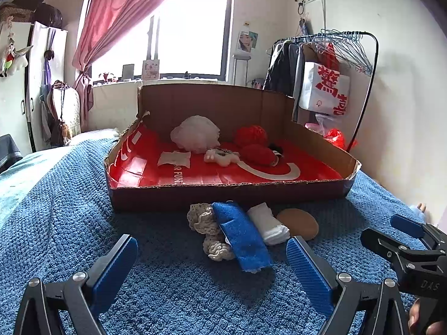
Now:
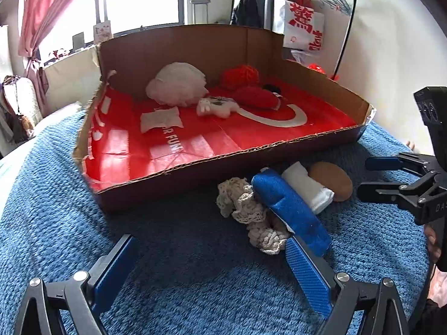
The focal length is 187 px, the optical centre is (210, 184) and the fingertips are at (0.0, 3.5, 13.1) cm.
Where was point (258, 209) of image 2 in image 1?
[213, 226]
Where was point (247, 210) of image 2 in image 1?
[204, 224]
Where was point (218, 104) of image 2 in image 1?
[222, 155]
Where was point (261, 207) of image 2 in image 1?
[216, 225]
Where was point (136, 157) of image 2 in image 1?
[147, 179]
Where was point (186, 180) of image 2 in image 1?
[173, 199]
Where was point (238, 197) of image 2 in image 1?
[200, 214]
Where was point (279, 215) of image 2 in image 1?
[224, 231]
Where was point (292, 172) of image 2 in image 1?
[257, 209]
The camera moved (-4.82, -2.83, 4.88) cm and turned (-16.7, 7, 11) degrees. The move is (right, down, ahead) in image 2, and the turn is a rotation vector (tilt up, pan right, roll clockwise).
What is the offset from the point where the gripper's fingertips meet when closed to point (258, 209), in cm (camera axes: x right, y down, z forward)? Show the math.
In image 1: (213, 226)
Lens distortion: small
With the camera's turn undone = (213, 226) rotated by (16.7, -7, -11) degrees = (193, 172)
Disparity in x = 193 - 258 = -65 px
Pixels from centre = 193 - 210 = -17 px
Depth = (focal length * move right - pixels from centre * move ahead) / disparity = (187 * (-4.82) - (-17) * 4.88) / (-65) = (-901.34 - (-82.96)) / (-65) = -818.38 / (-65) = 12.6 cm
Right of the camera = (x - centre x) * depth / focal length = (258 - 210) * 12.6 / 187 = 3.2 cm
Down from the camera = (y - centre y) * depth / focal length = (209 - 184) * 12.6 / 187 = 1.7 cm
Offset = (right, down, depth) - fingertips = (3.2, 1.7, 12.6) - (0.0, 3.5, 13.1) = (3.2, -1.8, -0.5) cm
Is that point where the fingertips would close? no
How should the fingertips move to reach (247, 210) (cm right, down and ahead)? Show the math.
In image 1: (204, 224)
Lens distortion: small
With the camera's turn undone = (204, 224) rotated by (16.7, -7, -11) degrees = (184, 172)
Disparity in x = 184 - 247 = -63 px
Pixels from centre = 184 - 210 = -26 px
Depth = (focal length * move right - pixels from centre * move ahead) / disparity = (187 * (-4.82) - (-26) * 4.88) / (-63) = (-901.34 - (-126.88)) / (-63) = -774.46 / (-63) = 12.3 cm
Right of the camera = (x - centre x) * depth / focal length = (247 - 210) * 12.3 / 187 = 2.4 cm
Down from the camera = (y - centre y) * depth / focal length = (210 - 184) * 12.3 / 187 = 1.7 cm
Offset = (right, down, depth) - fingertips = (2.4, 1.7, 12.3) - (0.0, 3.5, 13.1) = (2.4, -1.8, -0.8) cm
Is that point where the fingertips would close? no
